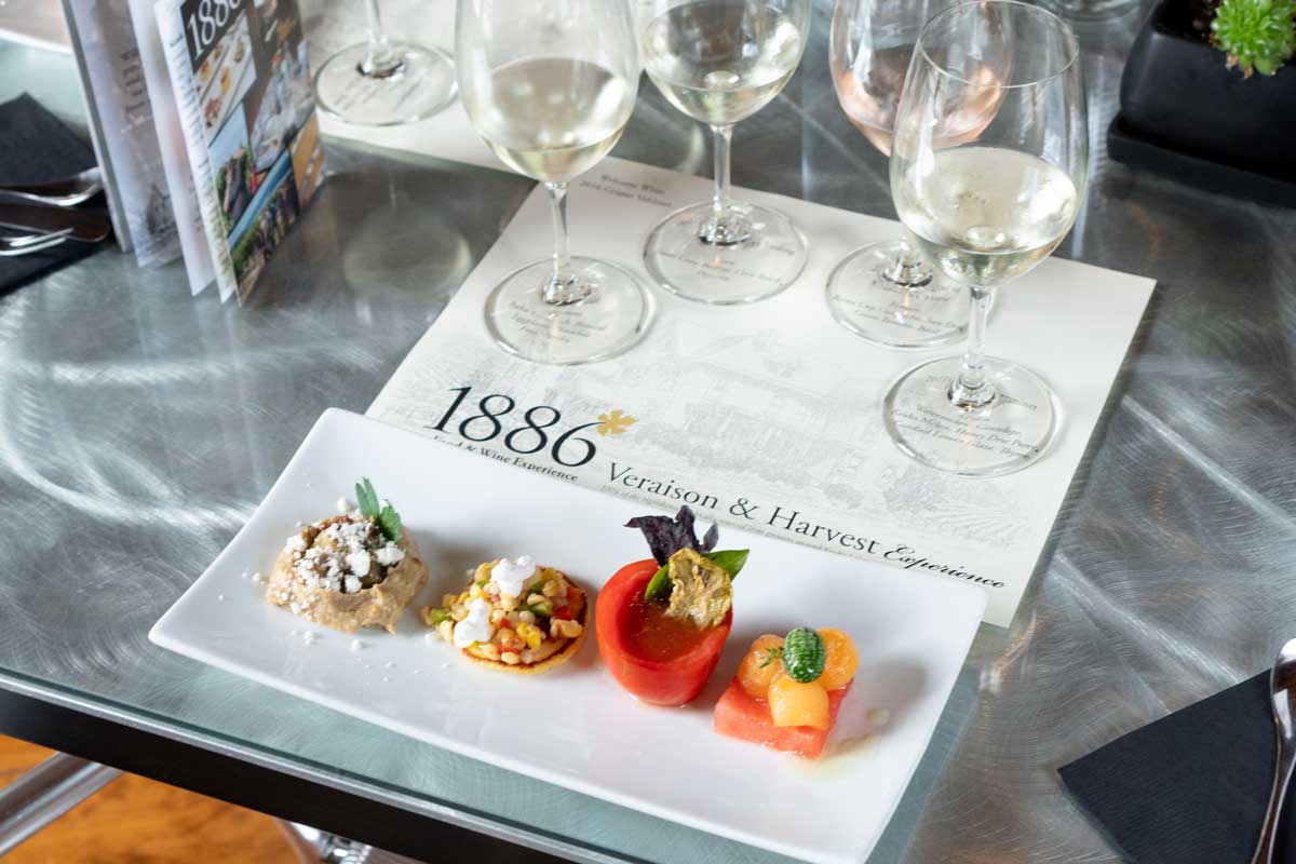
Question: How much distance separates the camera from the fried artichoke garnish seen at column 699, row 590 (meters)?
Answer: 0.83

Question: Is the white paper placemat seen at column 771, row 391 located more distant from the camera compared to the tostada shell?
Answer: yep

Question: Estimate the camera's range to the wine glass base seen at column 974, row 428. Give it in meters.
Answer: 0.96

